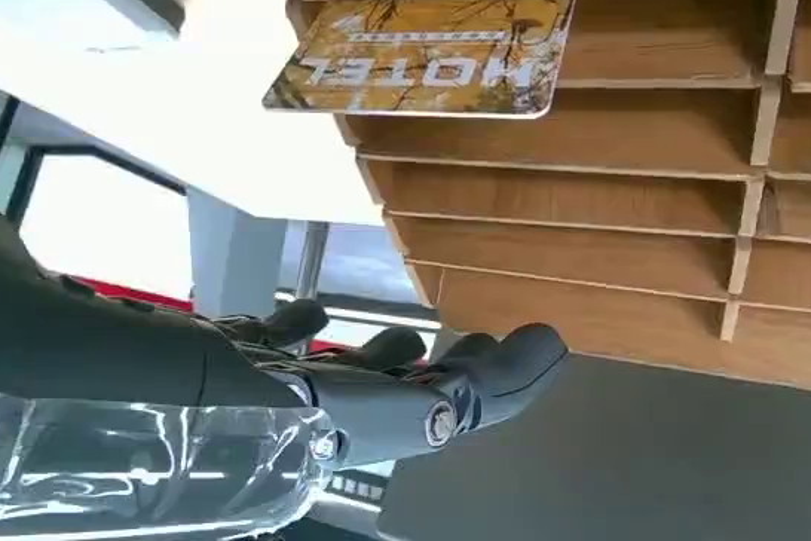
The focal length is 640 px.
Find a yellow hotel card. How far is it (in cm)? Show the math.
Pixel: (424, 73)
Opposite edges: (294, 54), (562, 54)
Apparent size = 562 - 294 = 268 px
Actual size ≈ 5.3 cm
Distance from the camera = focal length * actual size / apparent size = 640 * 5.3 / 268 = 12.7 cm
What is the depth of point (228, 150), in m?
0.54
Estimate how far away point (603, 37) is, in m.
0.14
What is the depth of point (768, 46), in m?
0.12
